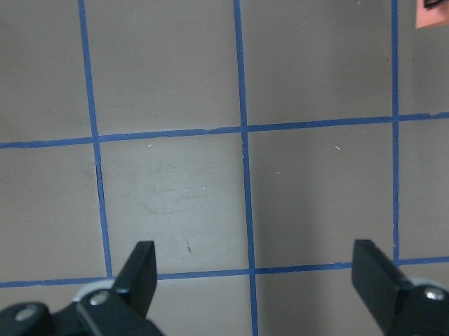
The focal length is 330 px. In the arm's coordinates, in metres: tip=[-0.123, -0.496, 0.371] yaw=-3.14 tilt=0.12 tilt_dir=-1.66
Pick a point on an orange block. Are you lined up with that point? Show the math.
Orange block: at (438, 15)
Spot straight below the gripper: (240, 170)
Gap right in the picture: about 0.217 m
Gap up in the picture: about 0.186 m
Picture right, in the arm's axes = (cos(yaw), sin(yaw)) = (cos(-3.14), sin(-3.14)) = (-1.000, -0.002)
Picture up, in the arm's axes = (-sin(yaw), cos(yaw)) = (0.002, -1.000)
Move = gap right * picture right + gap up * picture up = 0.217 * (-1.000, -0.002) + 0.186 * (0.002, -1.000) = (-0.217, -0.186) m
Target = tip + move = (-0.123, -0.496) + (-0.217, -0.186) = (-0.340, -0.682) m
Length of the move = sqrt((-0.217)^2 + (-0.186)^2) = 0.286 m
Lined up (within 0.02 m)? 0.286 >= 0.02, so no
